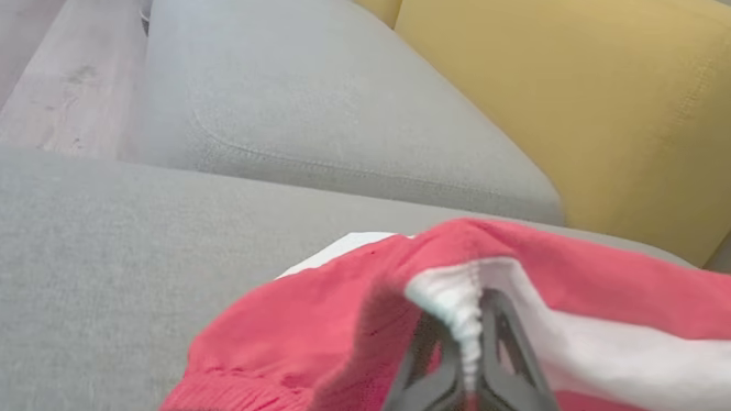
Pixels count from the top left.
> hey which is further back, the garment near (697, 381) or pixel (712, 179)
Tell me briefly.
Pixel (712, 179), it's more distant.
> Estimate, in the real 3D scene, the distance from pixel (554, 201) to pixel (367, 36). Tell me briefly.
The distance is about 58.4 centimetres.
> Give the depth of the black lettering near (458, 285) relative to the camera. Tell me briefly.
I'd need a view that shows the black lettering, and this one doesn't.
